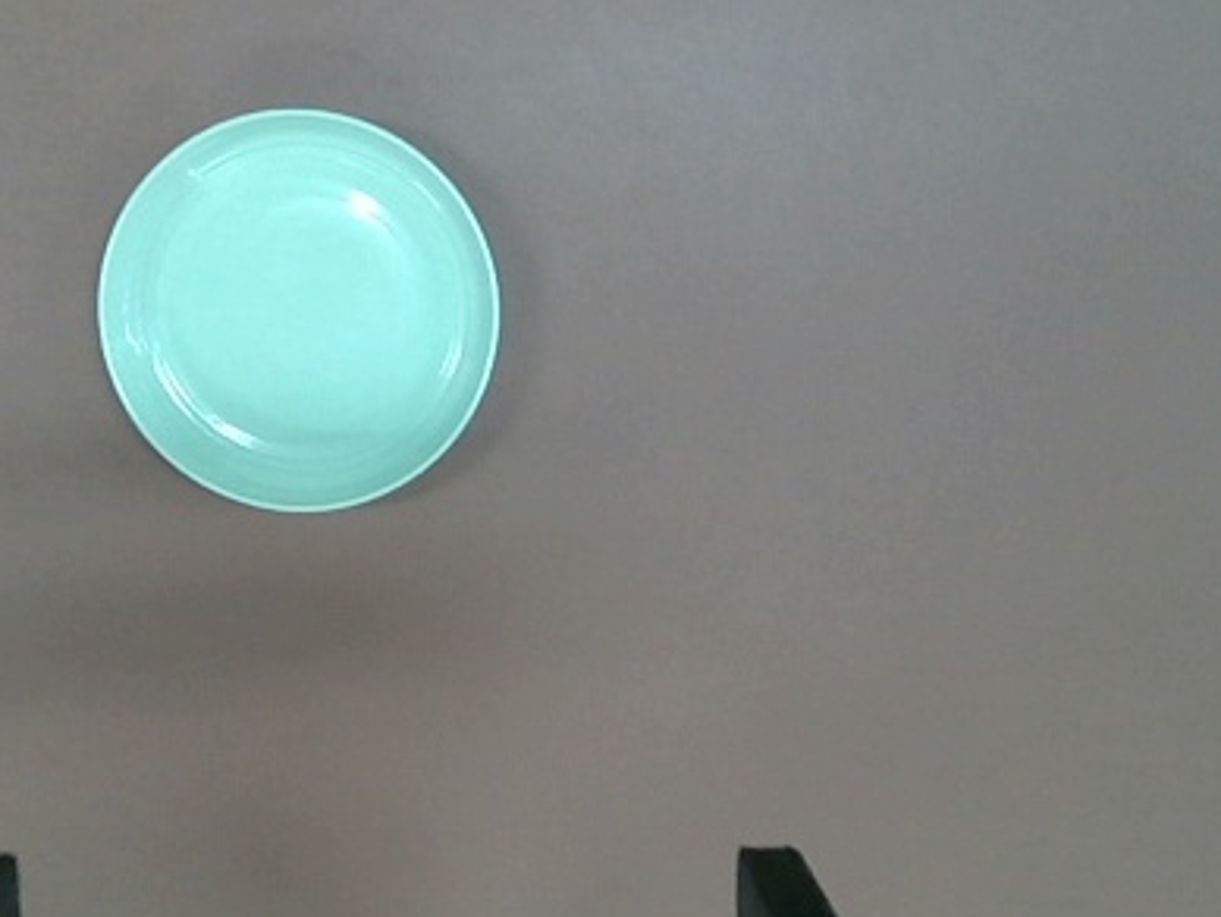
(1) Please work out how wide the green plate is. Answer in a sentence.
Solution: That'd be about 19.7 cm.
